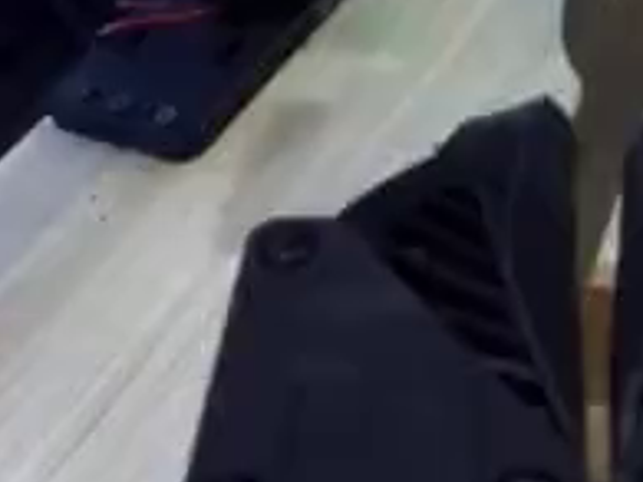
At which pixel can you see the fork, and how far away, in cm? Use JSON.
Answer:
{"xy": [638, 87], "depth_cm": 18.5}

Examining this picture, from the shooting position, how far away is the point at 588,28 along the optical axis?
18.4cm

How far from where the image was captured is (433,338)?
0.460ft

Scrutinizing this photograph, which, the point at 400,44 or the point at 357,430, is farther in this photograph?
the point at 400,44

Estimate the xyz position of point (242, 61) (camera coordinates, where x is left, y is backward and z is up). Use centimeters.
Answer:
(2.7, -43.5, 6.3)

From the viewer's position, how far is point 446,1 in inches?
17.50

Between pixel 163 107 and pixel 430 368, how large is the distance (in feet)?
1.005

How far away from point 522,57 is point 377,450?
0.994 feet

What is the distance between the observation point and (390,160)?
0.397 metres

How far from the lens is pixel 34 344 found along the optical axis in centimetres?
39.0

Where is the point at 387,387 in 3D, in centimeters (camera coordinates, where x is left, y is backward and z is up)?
(-0.7, -13.5, -1.6)

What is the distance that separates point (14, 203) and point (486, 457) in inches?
13.14

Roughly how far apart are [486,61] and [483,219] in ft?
0.862

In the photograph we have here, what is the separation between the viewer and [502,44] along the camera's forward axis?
419 mm

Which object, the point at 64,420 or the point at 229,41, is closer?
the point at 64,420

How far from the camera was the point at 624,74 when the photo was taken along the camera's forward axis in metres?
0.184

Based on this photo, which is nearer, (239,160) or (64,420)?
(64,420)

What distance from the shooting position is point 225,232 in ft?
1.303
